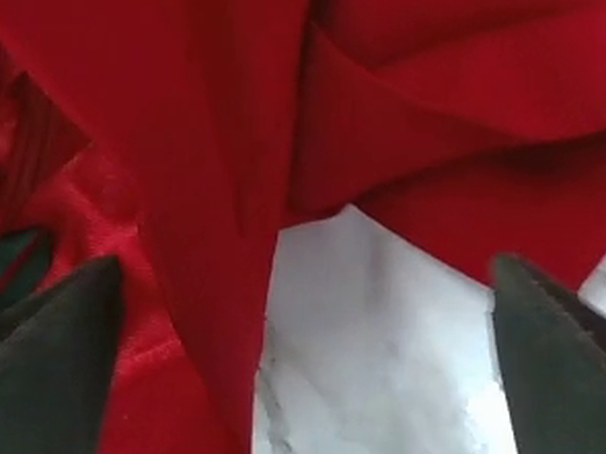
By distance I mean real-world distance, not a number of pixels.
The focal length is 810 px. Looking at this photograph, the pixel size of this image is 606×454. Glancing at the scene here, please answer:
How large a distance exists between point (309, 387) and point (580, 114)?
0.12 m

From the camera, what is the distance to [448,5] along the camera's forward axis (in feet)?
0.62

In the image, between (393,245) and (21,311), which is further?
(393,245)

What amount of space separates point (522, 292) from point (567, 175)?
0.09 m

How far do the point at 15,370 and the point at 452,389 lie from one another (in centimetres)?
15.7

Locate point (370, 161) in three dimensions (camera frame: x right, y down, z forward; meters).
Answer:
(0.017, -0.017, 0.203)

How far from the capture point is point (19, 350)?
0.344 feet

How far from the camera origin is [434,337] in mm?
237

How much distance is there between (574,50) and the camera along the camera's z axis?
7.09 inches

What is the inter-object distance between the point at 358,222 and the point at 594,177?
0.07 metres

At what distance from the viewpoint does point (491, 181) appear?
212 mm

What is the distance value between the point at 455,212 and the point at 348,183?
32 mm

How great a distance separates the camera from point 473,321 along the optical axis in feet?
0.76

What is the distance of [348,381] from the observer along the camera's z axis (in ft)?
0.81

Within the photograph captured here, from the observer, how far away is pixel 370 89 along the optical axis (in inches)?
7.69

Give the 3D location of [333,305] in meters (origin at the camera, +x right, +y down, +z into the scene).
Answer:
(0.010, 0.024, 0.250)

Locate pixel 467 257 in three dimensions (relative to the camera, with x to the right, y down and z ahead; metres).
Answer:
(0.045, 0.008, 0.220)

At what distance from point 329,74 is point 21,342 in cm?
11.5

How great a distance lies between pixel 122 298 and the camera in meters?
0.15
